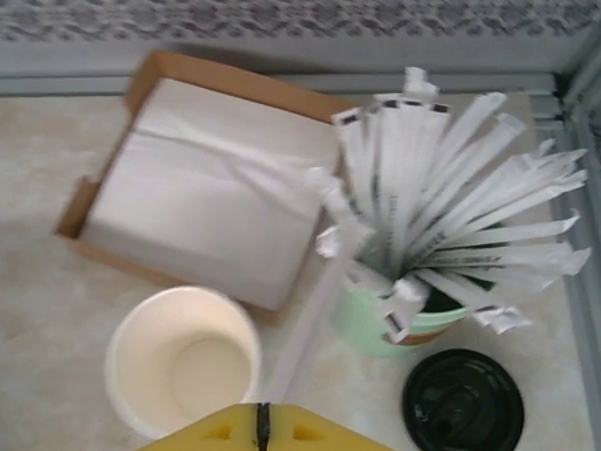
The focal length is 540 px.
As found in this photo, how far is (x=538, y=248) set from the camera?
304 millimetres

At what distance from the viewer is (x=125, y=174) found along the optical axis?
0.501 meters

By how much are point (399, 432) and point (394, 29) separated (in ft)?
1.245

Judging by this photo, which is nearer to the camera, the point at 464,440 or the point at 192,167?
the point at 464,440

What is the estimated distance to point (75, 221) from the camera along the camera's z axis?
0.468 metres

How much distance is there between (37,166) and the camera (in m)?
0.529

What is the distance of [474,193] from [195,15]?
1.106 feet

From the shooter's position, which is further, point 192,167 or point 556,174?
point 192,167

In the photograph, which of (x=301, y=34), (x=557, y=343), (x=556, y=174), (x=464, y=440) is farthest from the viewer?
(x=301, y=34)

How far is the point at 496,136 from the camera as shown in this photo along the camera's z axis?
318mm

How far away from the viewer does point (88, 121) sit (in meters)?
0.551

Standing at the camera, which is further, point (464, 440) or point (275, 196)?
point (275, 196)

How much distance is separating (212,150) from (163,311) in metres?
0.216

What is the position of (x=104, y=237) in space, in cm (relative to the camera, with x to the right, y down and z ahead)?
(-17.8, 1.1, 47.8)

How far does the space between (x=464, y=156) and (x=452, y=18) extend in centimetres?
26.4

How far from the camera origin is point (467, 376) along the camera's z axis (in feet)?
1.426

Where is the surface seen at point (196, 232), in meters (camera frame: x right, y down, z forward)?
(-0.094, 0.006, 0.482)

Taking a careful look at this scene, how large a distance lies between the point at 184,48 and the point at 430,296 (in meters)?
0.378

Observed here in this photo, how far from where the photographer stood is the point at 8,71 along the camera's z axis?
0.580 metres

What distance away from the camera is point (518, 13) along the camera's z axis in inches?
20.92

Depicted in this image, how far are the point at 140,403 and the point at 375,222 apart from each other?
0.189 metres

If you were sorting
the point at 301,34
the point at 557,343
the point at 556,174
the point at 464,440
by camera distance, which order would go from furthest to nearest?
1. the point at 301,34
2. the point at 557,343
3. the point at 464,440
4. the point at 556,174

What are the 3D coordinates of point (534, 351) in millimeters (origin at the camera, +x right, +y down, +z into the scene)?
(200, 108, 474)
